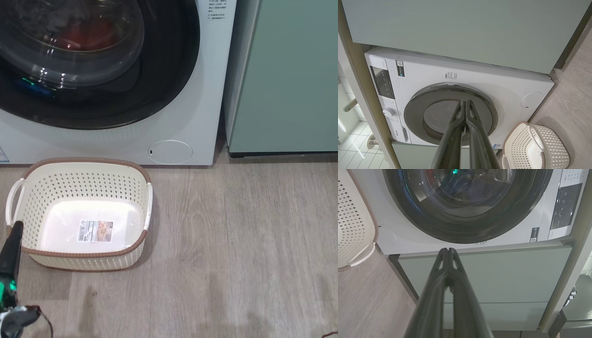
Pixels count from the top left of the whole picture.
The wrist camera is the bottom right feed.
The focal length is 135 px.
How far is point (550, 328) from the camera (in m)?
0.944
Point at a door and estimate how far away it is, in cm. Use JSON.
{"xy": [415, 222], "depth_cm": 48.3}
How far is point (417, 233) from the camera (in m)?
0.561
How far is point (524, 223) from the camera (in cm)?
47.8
